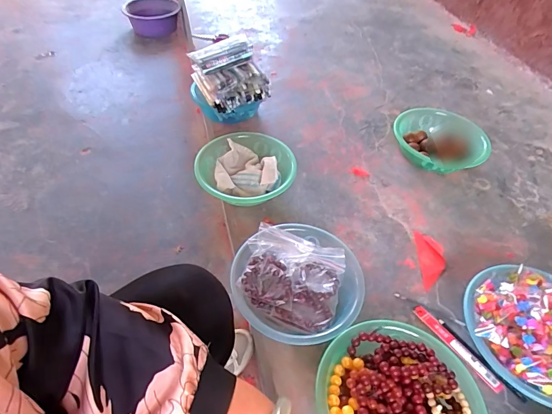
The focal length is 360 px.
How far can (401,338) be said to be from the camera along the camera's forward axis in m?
0.61

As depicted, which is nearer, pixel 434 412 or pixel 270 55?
pixel 434 412

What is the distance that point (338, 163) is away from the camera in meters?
0.96

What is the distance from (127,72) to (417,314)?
161.1 cm

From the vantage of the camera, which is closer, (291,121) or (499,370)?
(499,370)

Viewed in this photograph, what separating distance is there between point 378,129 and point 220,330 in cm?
81.9

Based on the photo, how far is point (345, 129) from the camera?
107.6cm

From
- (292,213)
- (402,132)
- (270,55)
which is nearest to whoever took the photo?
(292,213)

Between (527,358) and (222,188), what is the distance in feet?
2.10

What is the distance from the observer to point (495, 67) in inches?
55.90

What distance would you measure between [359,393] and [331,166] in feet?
1.88

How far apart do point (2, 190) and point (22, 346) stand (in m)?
1.14

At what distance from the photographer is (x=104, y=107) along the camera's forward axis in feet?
4.91

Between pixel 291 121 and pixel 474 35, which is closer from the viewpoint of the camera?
pixel 291 121

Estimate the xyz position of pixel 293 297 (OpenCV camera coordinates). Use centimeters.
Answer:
(3.0, 16.6, 65.8)

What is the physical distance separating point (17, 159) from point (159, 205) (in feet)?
1.96

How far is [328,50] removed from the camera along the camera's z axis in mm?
1346

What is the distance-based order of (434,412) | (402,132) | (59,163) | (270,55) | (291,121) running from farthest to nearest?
1. (270,55)
2. (59,163)
3. (291,121)
4. (402,132)
5. (434,412)

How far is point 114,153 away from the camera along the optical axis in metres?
1.23

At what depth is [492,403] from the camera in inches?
24.15

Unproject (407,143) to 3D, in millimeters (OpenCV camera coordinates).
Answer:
(355, -172, 991)

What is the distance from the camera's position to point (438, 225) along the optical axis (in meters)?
0.86

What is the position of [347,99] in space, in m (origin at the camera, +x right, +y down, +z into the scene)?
(0.228, -0.348, 1.172)
